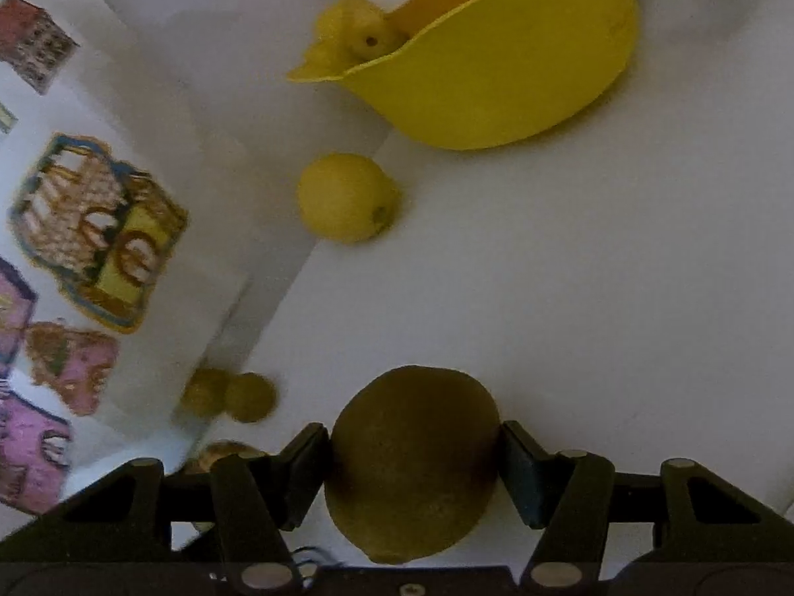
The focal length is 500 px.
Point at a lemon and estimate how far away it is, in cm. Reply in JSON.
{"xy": [346, 198], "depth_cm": 27.6}
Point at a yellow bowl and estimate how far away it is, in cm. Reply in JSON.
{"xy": [525, 55], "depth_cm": 19.2}
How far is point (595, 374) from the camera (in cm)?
17.6
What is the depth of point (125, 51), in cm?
22.3
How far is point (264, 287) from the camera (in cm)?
31.6
